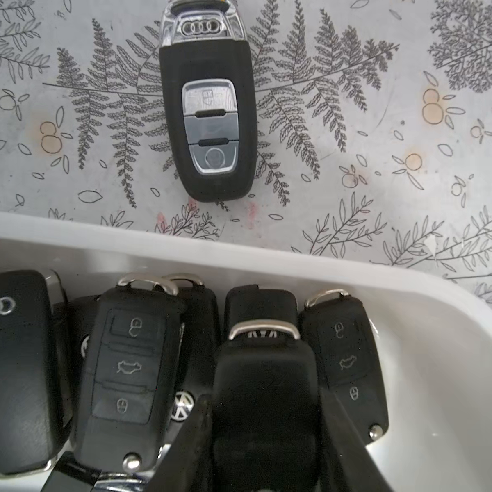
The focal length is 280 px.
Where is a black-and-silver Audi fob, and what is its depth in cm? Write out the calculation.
Location: (204, 52)
Edges: (164, 104), (254, 94)
Span in pixels = √((254 - 164)² + (104 - 94)²) = 91 px
Real span ≈ 3.8 cm
Depth = focal length · real span / span in pixels = 280 · 3.8 / 91 = 11.7 cm
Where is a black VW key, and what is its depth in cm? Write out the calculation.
Location: (335, 322)
Edges: (322, 291), (377, 438)
Span in pixels = √((377 - 322)² + (438 - 291)²) = 157 px
Real span ≈ 6.7 cm
Depth = focal length · real span / span in pixels = 280 · 6.7 / 157 = 11.9 cm
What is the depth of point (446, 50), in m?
0.136
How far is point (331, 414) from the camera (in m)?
0.080
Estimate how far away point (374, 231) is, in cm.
14.0
